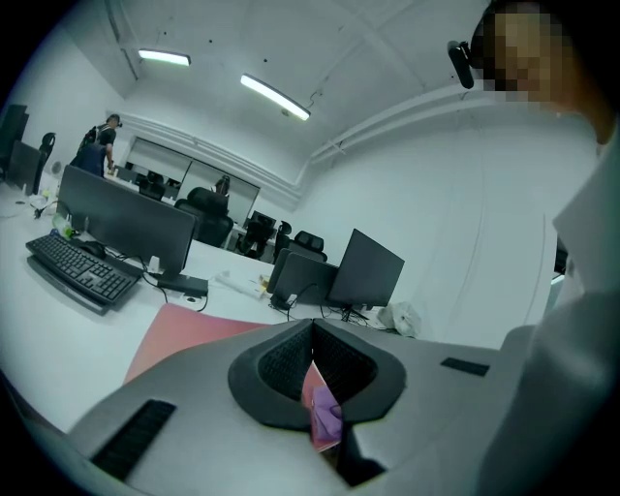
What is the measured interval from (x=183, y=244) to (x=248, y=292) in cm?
33.4

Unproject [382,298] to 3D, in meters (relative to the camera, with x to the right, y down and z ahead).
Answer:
(0.477, 0.348, 0.905)

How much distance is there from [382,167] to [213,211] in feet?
6.728

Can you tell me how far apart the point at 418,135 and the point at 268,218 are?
106.56 inches

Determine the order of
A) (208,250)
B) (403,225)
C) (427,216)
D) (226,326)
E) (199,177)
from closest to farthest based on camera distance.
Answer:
(226,326) → (208,250) → (427,216) → (403,225) → (199,177)

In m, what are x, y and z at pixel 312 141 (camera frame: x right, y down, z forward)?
(0.022, -2.428, 2.936)

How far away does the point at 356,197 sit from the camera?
1.998 metres

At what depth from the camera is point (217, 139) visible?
2320mm

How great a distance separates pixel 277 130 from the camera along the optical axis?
273.9 centimetres

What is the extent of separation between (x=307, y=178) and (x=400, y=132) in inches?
90.40

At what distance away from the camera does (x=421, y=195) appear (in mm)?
1194

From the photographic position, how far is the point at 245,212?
3.360 metres

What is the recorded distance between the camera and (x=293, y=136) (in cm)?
290.8

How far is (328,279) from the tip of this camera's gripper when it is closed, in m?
0.677

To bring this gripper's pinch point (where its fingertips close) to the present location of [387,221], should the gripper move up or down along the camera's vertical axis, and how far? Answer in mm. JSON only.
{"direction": "up", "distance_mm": 336}

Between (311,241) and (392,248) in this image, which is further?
(311,241)

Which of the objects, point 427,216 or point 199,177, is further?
point 199,177

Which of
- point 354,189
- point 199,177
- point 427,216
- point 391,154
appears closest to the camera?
point 427,216

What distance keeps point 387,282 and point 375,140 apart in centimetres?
236.3

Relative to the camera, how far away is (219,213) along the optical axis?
3.540ft

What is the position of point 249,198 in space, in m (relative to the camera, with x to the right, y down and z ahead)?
(-1.514, -1.210, 3.323)

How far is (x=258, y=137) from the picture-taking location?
263.0 cm

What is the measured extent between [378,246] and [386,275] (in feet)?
0.778

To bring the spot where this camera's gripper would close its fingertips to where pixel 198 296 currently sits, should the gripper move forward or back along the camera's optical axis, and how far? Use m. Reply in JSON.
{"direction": "forward", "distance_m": 0.323}

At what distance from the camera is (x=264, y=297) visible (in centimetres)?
65.9

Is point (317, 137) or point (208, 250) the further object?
point (317, 137)

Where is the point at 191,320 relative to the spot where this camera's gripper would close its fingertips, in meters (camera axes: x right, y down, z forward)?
(-0.348, 0.153, 0.211)
